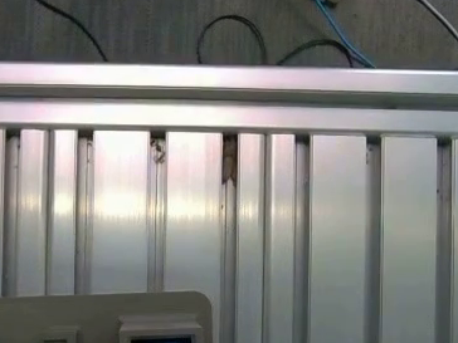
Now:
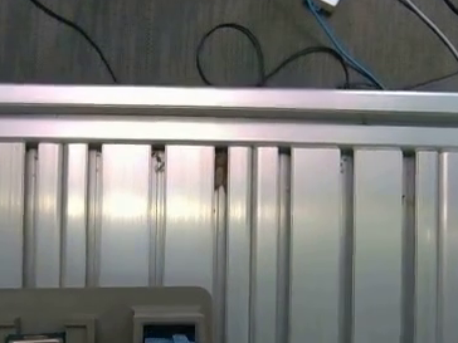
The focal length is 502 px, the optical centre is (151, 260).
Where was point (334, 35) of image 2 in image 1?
[339, 27]
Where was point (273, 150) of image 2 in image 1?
[289, 137]
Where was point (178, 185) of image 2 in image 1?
[180, 178]
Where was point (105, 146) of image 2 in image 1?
[97, 133]
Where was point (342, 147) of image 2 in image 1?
[369, 135]
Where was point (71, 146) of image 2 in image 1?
[58, 133]
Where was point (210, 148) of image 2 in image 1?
[217, 136]
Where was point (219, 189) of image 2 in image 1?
[227, 182]
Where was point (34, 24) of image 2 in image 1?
[29, 16]
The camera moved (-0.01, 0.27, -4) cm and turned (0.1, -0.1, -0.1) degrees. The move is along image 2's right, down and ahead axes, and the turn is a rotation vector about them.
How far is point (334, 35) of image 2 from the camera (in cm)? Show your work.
Match in image 1: (339, 27)
Lens distortion: small
Without the rotation = (339, 27) rotated by (-0.1, 0.1, 0.1) degrees = (340, 28)
Disparity in y = 28 - 35 = -7 px, too small to triangulate
Depth by eye ≈ 116.2 cm
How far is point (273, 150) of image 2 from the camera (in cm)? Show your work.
Match in image 1: (289, 137)
Lens distortion: small
Without the rotation = (289, 137) rotated by (-0.1, 0.1, 0.1) degrees = (290, 138)
Disparity in x = 290 - 273 = 17 px
Pixels from centre = 290 - 151 = 139 px
Depth = (focal length * move right - pixels from centre * move ahead) / disparity = (502 * (-0.01) - 139 * (-4)) / 17 = (-5.02 - (-556)) / 17 = 550.98 / 17 = 32.4 cm
